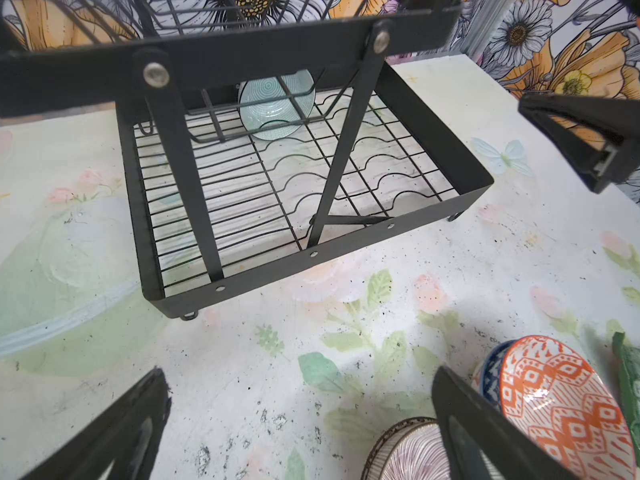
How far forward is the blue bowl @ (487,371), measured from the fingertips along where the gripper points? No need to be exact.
10 centimetres

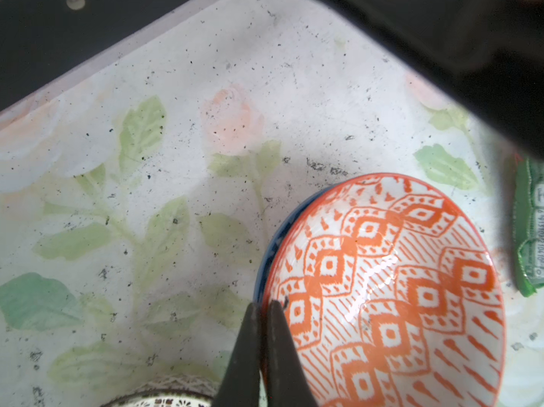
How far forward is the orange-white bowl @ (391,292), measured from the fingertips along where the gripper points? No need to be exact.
4 centimetres

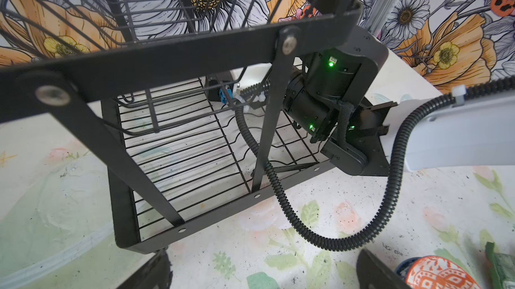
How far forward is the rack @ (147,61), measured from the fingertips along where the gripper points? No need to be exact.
2 centimetres

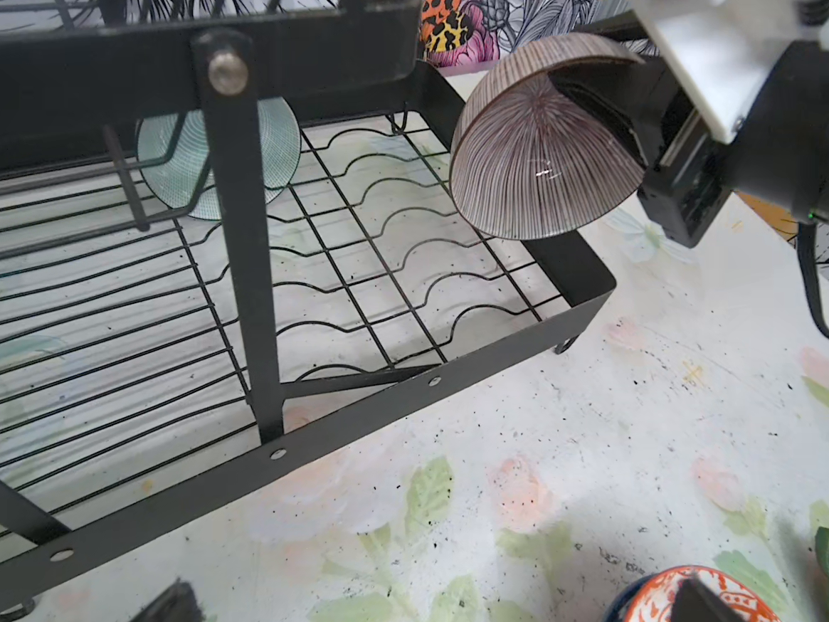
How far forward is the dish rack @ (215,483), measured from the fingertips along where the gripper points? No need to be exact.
12 centimetres

